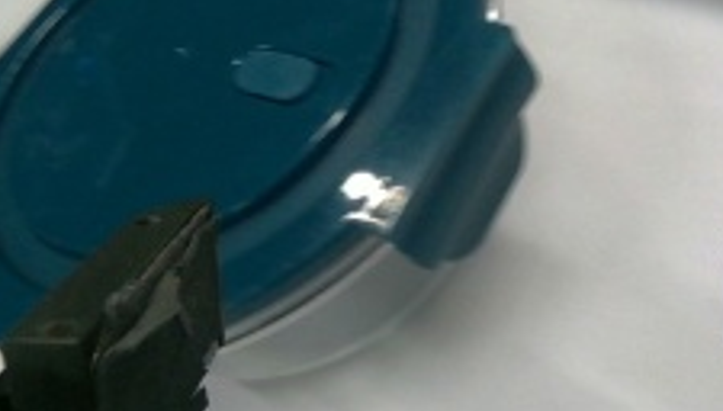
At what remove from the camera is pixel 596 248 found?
0.588 ft

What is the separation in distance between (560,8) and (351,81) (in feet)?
0.365

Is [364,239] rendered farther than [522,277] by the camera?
No

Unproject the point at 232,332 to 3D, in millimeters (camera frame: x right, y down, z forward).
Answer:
(-24, 24, 136)

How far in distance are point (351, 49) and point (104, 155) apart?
0.213 ft

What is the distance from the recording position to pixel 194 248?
0.297 feet

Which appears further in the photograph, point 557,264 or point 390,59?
point 557,264

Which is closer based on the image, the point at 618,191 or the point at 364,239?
the point at 364,239

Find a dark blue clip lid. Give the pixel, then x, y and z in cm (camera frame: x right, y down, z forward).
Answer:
(220,69), at (-3.3, -3.2, 16.7)

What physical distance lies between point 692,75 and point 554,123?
41 mm

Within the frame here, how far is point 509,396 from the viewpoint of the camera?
0.555ft

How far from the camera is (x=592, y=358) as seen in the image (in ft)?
0.542

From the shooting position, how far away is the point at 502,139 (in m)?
0.142

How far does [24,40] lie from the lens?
20.7 cm

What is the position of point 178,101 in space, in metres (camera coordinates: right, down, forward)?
(-0.043, -0.025, 0.168)

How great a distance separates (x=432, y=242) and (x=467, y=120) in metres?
0.024

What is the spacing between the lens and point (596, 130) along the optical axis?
197mm

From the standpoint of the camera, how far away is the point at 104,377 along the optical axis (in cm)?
6.8
